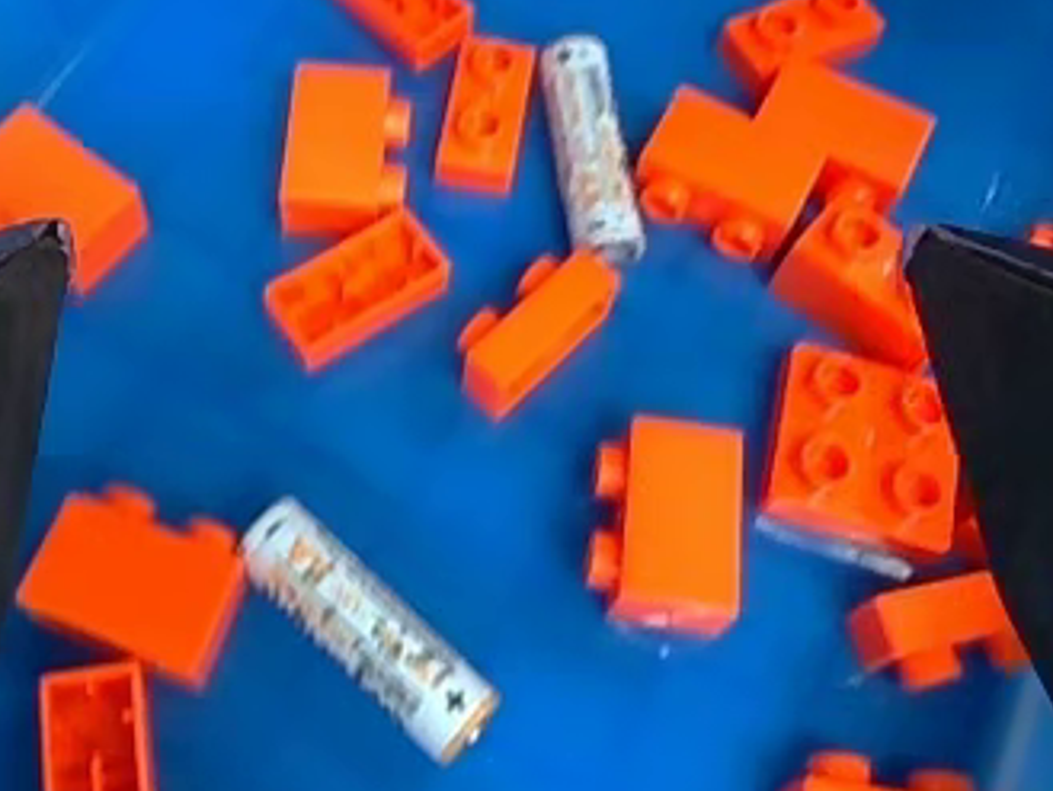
- How far is the battery at 443,702 from me, looking through this camera? No need to be exact.
- 18 cm
- The battery at 443,702, length end to end? No need to be exact.
- 5 cm
